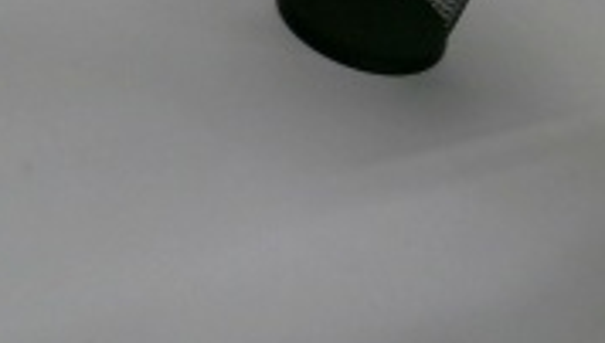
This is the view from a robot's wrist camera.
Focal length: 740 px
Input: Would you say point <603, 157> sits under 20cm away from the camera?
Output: no
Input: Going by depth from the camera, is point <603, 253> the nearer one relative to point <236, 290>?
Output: no
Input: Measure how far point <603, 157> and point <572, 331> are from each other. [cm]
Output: 10.7
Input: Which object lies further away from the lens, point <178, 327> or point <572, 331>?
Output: point <572, 331>
